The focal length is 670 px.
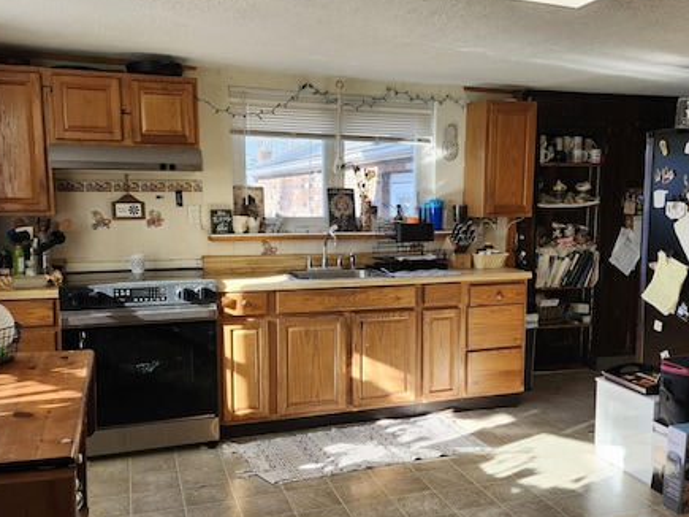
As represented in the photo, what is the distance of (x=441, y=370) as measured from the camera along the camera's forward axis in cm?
448

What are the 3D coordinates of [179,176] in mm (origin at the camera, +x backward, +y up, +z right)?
(-4470, 532, -1075)

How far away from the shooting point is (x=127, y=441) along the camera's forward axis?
12.6 ft

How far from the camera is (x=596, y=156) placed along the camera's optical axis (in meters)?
5.42

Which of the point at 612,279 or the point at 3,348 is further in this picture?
the point at 612,279

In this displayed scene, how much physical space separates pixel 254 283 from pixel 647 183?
8.00ft

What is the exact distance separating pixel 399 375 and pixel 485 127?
190cm

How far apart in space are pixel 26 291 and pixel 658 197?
3.58 m

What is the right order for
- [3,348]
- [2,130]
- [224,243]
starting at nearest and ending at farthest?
[3,348] → [2,130] → [224,243]

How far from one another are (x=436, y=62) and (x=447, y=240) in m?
1.38

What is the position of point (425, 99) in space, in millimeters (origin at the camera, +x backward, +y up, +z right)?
(-4991, 1187, 608)

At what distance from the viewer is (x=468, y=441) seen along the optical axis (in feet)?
13.2

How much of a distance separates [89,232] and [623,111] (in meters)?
4.23

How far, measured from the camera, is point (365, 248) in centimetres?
494

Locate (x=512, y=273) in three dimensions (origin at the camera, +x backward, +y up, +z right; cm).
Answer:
(-459, -11, 117)

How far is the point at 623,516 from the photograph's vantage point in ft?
10.0

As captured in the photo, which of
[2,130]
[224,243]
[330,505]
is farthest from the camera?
[224,243]

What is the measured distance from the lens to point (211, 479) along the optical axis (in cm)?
355

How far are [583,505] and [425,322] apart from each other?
1599mm

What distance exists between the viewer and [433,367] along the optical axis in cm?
446

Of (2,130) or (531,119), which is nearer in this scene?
(2,130)

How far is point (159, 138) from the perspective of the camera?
410 cm

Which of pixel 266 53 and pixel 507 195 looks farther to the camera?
pixel 507 195
